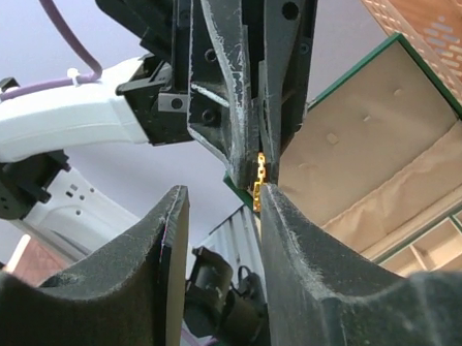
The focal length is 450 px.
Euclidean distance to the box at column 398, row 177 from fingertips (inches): 14.3
